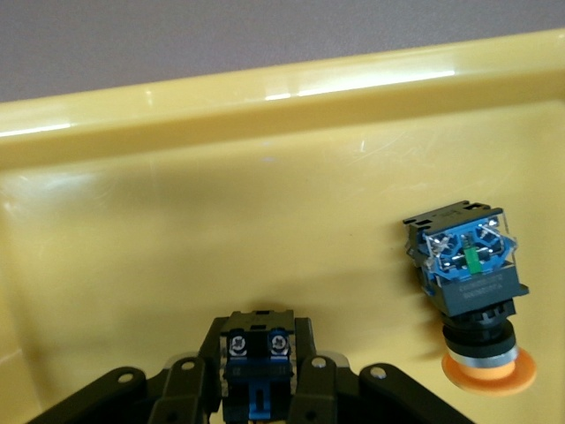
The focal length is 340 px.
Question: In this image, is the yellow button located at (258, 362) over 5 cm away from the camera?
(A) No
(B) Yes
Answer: (B)

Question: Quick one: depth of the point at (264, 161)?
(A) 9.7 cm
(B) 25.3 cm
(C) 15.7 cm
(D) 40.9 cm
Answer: (C)

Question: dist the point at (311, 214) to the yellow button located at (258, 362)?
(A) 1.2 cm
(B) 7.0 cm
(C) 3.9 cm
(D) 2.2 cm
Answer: (B)

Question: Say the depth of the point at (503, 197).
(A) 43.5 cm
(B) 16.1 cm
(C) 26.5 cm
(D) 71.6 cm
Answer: (B)

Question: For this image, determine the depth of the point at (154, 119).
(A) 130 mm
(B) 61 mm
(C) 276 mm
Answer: (A)

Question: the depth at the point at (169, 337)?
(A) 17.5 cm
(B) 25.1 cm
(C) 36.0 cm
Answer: (A)

